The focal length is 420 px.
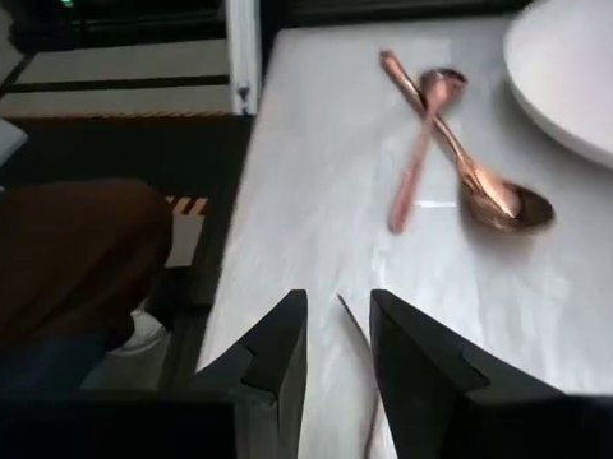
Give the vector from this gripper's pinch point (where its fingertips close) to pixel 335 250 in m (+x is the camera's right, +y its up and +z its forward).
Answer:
(0.008, 0.007, 0.134)

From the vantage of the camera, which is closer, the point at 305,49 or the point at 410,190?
the point at 410,190

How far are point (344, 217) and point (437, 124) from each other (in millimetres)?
98

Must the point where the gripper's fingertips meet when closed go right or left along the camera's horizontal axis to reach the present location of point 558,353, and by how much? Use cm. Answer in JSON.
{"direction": "right", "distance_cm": 11.2}

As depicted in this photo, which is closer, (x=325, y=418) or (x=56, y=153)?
(x=325, y=418)

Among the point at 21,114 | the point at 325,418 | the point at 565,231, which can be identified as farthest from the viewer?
the point at 21,114

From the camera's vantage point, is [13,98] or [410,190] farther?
[13,98]

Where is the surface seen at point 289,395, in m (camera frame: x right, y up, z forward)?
(-0.003, -0.027, 0.067)

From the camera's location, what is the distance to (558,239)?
0.232 metres

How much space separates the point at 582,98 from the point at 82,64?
2.175m

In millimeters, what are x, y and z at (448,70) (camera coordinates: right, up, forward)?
(107, 119, 310)

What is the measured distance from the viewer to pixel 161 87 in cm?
170.8

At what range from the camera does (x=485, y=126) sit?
0.284 m

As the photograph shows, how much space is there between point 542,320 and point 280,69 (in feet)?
0.876

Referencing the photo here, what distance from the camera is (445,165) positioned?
0.269 m

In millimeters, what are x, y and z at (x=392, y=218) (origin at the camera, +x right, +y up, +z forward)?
(52, 7, 250)

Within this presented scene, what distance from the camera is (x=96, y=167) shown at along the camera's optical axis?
1.413 metres

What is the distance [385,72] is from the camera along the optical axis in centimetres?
32.7

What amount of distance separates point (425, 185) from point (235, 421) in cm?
24.6

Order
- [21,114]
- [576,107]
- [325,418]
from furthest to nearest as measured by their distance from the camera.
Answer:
1. [21,114]
2. [576,107]
3. [325,418]

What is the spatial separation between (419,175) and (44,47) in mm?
404

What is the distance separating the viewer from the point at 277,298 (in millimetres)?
229

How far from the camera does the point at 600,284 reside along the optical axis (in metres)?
0.215

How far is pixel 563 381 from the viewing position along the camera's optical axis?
19.2cm

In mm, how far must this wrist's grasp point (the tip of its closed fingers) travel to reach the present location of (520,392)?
56

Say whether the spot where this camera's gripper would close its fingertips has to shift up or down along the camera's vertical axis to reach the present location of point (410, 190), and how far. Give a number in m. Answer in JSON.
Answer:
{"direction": "up", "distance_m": 0.043}

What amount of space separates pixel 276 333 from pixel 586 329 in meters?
0.194
